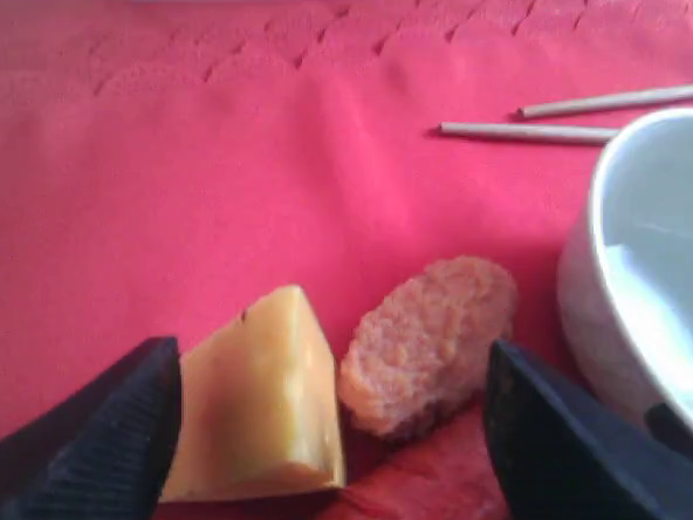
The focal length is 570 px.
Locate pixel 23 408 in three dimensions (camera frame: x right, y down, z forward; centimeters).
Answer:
(-8.0, 3.6, 14.5)

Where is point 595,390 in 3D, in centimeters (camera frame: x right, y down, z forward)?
(7.5, 3.9, 17.9)

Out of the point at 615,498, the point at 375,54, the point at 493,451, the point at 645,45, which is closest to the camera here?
the point at 615,498

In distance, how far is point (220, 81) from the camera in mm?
206

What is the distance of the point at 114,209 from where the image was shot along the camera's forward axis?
0.174m

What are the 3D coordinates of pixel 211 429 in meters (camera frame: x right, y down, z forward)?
(-0.028, 0.035, 0.120)

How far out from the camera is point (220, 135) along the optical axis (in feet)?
0.644

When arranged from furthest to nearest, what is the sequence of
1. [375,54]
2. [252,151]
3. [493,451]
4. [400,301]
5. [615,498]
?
[375,54] > [252,151] > [400,301] > [493,451] > [615,498]

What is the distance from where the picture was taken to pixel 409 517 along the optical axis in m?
0.137

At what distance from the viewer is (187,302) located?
0.168 metres

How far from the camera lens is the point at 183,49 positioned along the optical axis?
20.7 cm

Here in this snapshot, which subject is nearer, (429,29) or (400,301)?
(400,301)

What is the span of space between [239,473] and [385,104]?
15.4cm

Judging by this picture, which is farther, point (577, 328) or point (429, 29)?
point (429, 29)

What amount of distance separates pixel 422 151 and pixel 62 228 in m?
0.127

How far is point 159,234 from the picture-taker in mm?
175

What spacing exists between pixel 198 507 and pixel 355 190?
0.359 ft

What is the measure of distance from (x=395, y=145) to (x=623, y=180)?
78 mm

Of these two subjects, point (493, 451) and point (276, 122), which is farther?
point (276, 122)

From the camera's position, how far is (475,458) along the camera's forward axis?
0.476ft

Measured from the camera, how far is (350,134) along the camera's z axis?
0.212 m

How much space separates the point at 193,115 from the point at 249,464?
0.416 feet

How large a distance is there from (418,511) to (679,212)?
14.7 centimetres
